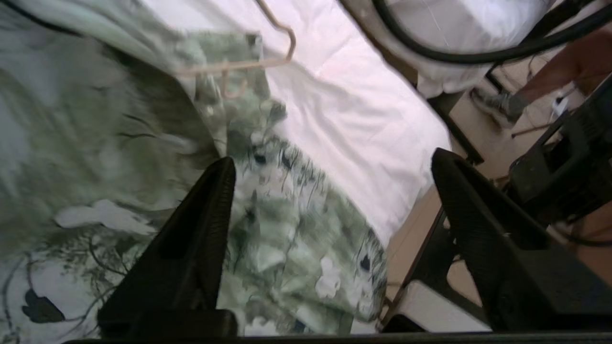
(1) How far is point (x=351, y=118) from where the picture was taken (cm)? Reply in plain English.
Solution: Roughly 46.6 cm.
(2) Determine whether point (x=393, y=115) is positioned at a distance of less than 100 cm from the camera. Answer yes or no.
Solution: Yes
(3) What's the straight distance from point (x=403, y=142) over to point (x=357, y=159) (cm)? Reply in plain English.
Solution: Just about 9.3 cm.
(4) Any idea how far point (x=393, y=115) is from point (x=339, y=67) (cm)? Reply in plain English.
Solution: My estimate is 11.4 cm.
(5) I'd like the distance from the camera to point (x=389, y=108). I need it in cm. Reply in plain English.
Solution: The camera is 50.3 cm from point (x=389, y=108).
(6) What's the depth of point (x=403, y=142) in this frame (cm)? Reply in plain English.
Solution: Roughly 48.7 cm from the viewpoint.
